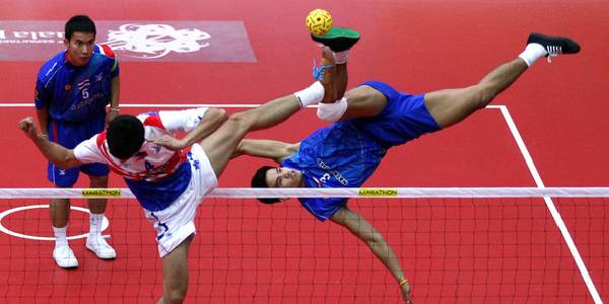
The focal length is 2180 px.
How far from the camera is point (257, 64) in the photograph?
3144cm

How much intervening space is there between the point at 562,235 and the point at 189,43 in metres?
10.9

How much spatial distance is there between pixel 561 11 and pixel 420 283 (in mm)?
15839

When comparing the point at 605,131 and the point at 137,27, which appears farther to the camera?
the point at 137,27

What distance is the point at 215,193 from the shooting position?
17328 mm

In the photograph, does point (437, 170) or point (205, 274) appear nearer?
point (205, 274)

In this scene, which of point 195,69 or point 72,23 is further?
point 195,69

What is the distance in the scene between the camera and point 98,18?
111 ft

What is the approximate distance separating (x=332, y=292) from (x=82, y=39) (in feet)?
11.6

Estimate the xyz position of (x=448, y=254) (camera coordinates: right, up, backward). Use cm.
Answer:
(146, -105, -2214)

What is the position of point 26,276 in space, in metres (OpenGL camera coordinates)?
(-2.66, -1.19, -20.87)

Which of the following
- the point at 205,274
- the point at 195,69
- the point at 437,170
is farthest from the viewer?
the point at 195,69

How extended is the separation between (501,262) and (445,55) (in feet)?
36.5

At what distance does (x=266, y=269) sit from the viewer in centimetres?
2139

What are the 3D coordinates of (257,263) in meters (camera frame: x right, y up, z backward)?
(-0.47, -1.11, -21.56)

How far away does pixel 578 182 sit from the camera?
25656mm

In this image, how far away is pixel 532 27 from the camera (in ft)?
114

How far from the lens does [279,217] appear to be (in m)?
23.2

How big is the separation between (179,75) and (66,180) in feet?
32.6

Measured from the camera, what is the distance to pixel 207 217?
23.1 m

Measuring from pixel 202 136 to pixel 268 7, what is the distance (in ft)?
63.6

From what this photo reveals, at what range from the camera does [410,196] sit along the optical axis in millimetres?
17266

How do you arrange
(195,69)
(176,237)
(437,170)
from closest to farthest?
(176,237) → (437,170) → (195,69)
